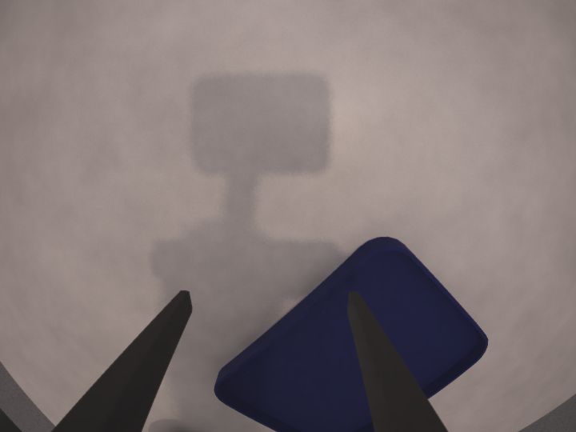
- At what distance from the camera does the tray at 324,350 appear? Measure in meters. Reply in plain English.
- From the viewpoint of this photo, the tray at 324,350 is 0.164m away.
- How do pixel 540,207 and pixel 484,369 compare, which is closer to the camera? Reply in plain English.
- In the comparison between pixel 540,207 and pixel 484,369, the closer to the camera is pixel 540,207.
- What distance is there between pixel 540,207 and the tray at 324,350? Measure in meters. Reply in plain English.
- The direct distance between pixel 540,207 and the tray at 324,350 works out to 0.160m.
- From the camera's point of view, which is nearer: pixel 260,385 or pixel 363,184? Reply in plain English.
- Checking pixel 260,385 against pixel 363,184, the one with less depth is pixel 363,184.
- I'm wondering how far pixel 253,46 is from pixel 363,184. Measure in meters. Reply in plain English.
- The straight-line distance between pixel 363,184 and pixel 253,46 is 0.084m.
